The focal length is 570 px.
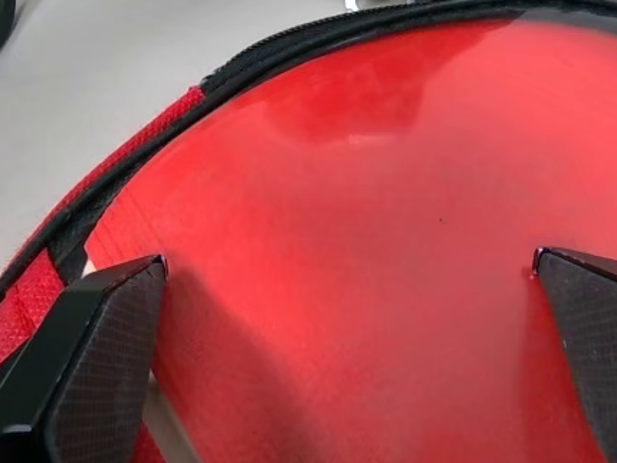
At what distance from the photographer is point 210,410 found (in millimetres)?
94

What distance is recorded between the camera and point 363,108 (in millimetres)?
121

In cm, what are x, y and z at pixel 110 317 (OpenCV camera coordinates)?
(-2.6, 1.1, 7.5)

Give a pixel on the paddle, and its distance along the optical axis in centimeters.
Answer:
(442,239), 10.9 centimeters

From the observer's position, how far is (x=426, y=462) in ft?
0.294

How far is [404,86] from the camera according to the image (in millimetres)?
123

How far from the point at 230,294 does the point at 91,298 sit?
33 mm

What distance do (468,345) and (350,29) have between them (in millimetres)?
81

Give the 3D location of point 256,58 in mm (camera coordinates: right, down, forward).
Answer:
(-13, -43, 139)

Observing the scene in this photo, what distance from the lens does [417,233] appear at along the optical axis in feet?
0.359

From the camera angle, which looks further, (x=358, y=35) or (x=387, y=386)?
(x=358, y=35)

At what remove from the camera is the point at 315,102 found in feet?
0.399

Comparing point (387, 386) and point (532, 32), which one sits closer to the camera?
point (387, 386)

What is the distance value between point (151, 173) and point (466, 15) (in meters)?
0.085

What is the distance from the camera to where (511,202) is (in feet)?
0.367

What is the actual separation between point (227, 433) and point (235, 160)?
0.053 m

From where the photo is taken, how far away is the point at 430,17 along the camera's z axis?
0.451 feet
